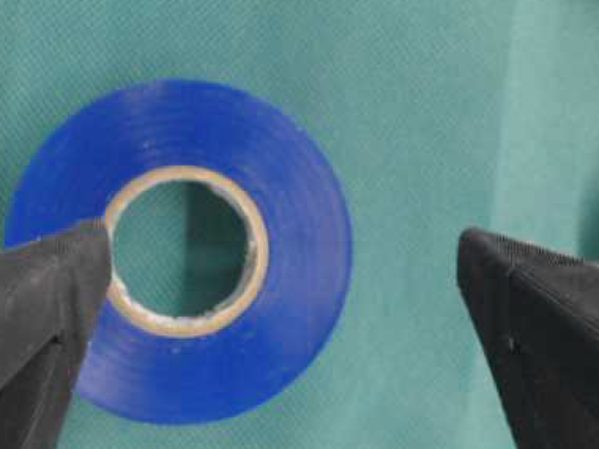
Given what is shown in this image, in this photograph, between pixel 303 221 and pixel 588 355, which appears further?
pixel 303 221

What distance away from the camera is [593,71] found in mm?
247

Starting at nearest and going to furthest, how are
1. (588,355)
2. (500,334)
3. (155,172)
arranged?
(588,355), (500,334), (155,172)

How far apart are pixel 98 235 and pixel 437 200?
0.107 m

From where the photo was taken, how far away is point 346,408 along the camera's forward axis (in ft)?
0.778

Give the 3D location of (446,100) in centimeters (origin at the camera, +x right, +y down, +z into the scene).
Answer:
(3.5, -3.0, 24.1)

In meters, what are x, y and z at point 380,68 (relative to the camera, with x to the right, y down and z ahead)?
(0.019, -0.037, 0.239)

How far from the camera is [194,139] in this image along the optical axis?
215 millimetres

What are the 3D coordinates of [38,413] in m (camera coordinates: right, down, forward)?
(-0.035, 0.026, 0.135)

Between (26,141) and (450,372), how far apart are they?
0.370ft

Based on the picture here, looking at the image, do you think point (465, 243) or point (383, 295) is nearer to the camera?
point (465, 243)

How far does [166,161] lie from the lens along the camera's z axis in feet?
0.703

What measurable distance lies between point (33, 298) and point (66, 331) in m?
0.018

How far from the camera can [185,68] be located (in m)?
0.231

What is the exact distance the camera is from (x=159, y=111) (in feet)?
0.702

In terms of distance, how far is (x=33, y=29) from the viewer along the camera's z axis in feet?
0.737

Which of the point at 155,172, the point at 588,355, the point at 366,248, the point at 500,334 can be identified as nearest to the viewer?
the point at 588,355

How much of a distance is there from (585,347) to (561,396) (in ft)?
0.078

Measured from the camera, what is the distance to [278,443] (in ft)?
0.769

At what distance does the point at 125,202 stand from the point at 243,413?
0.057 metres

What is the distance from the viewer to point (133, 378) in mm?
212

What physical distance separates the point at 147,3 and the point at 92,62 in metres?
0.019
